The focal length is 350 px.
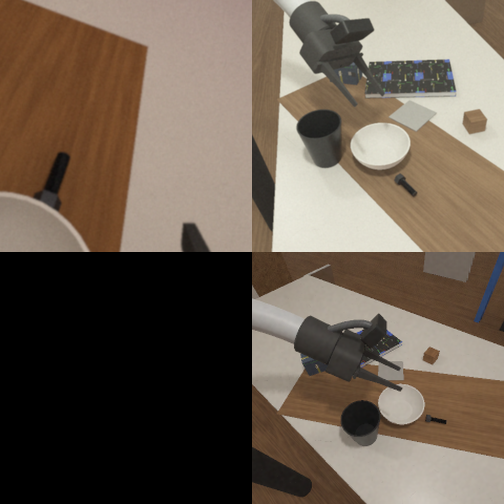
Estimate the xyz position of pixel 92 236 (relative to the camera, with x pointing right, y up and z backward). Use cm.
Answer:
(-2.6, -8.3, -26.9)

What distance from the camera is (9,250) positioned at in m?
0.233

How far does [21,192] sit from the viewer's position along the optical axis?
268 millimetres

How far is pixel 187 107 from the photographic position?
15.64 inches

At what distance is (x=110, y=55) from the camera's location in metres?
0.401

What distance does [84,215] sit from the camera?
0.277m

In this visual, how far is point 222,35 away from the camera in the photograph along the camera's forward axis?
0.519 meters

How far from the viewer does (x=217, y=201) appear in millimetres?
334

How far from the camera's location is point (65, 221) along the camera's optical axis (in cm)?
22.2

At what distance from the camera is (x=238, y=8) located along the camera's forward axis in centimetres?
59.1
